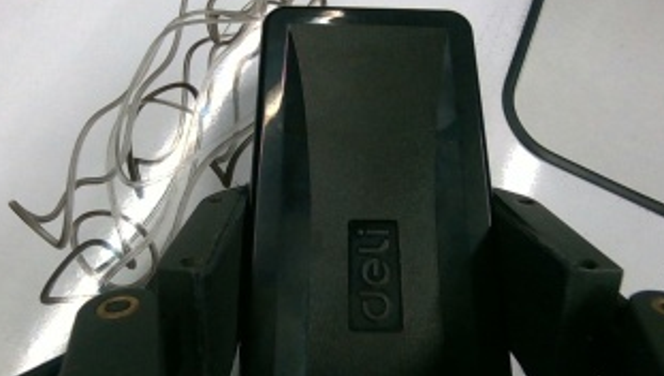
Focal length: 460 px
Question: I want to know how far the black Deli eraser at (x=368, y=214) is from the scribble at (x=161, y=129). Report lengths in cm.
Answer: roughly 7.1 cm

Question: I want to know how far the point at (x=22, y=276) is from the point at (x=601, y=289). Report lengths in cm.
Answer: roughly 11.8 cm

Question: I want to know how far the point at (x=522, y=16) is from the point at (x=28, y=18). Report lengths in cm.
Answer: roughly 15.3 cm

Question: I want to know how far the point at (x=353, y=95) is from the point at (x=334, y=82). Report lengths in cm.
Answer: roughly 0.5 cm

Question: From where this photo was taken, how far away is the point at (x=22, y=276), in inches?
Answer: Roughly 4.2 in.

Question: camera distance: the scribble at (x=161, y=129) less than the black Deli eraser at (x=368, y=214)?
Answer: no

